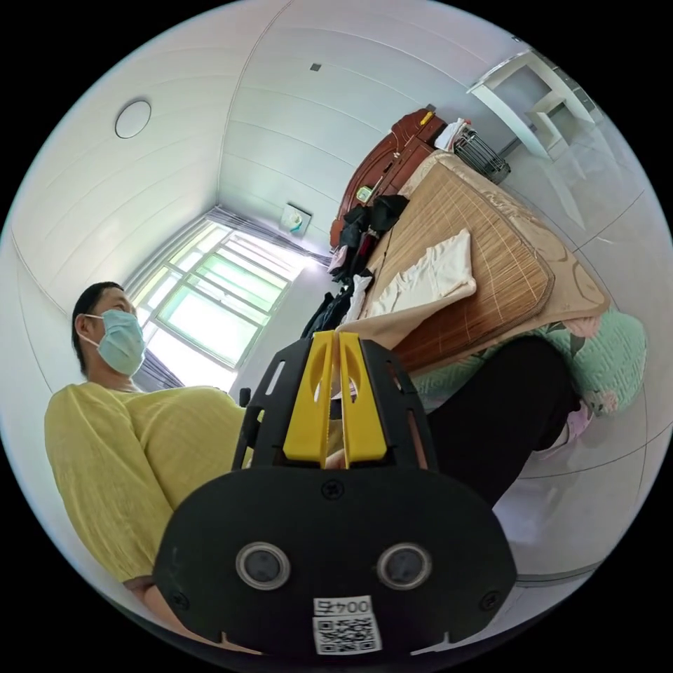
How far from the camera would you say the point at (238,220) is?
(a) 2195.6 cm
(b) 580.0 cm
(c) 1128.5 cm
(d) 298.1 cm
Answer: d
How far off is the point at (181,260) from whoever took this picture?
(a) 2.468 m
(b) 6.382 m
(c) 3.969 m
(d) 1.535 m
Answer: a
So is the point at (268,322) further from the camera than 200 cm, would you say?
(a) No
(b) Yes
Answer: b
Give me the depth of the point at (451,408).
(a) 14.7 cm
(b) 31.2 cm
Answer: b
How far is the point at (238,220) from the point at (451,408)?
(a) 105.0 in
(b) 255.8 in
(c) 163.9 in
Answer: c
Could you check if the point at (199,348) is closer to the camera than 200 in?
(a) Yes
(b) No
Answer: a
